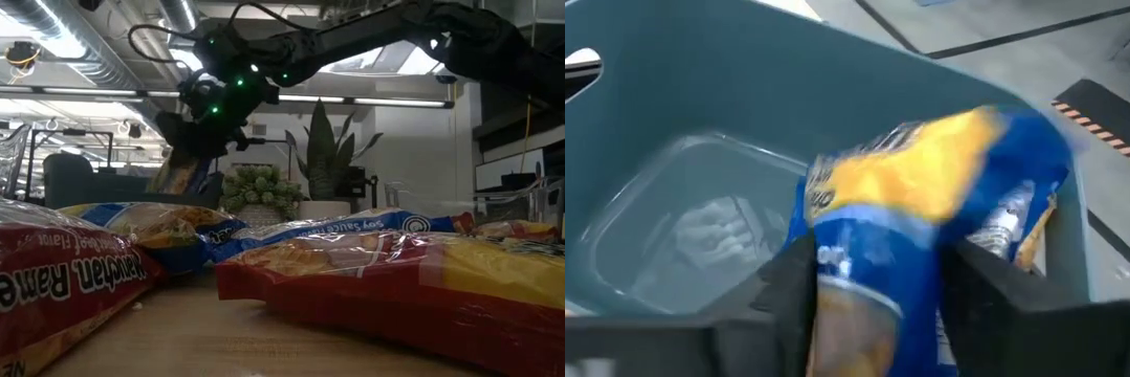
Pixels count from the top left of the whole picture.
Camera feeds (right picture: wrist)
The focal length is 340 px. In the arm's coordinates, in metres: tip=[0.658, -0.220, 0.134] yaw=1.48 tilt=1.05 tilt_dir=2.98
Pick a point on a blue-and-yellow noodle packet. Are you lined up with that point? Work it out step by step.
Blue-and-yellow noodle packet: at (923, 199)
Going straight down, the gripper lands at: (871, 248)
Error right in the image ≈ 0.007 m
Error up in the image ≈ -0.002 m
Image right, in the arm's axes = (cos(yaw), sin(yaw)) = (cos(1.48), sin(1.48)) = (0.091, 0.996)
Image up, in the arm's axes = (-sin(yaw), cos(yaw)) = (-0.996, 0.091)
Move = error right · image right + error up · image up = 0.007 · (0.091, 0.996) + (-0.002) · (-0.996, 0.091) = (0.003, 0.007) m
Goal = tip + move = (0.658, -0.220) + (0.003, 0.007) = (0.661, -0.213) m
Distance to move = √(0.003² + 0.007²) = 0.008 m
Lined up (within 0.02 m)? 0.008 < 0.02, so yes
